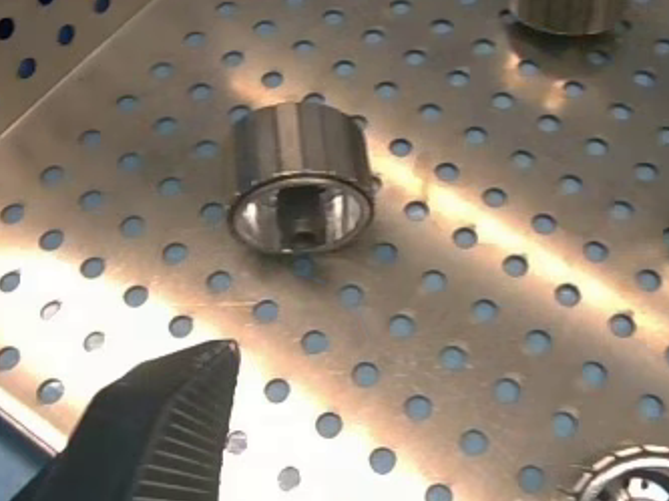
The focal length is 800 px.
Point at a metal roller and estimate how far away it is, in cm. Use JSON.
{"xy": [302, 176], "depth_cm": 18.3}
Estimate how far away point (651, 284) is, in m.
0.211
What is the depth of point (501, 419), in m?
0.192
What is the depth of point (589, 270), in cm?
21.2
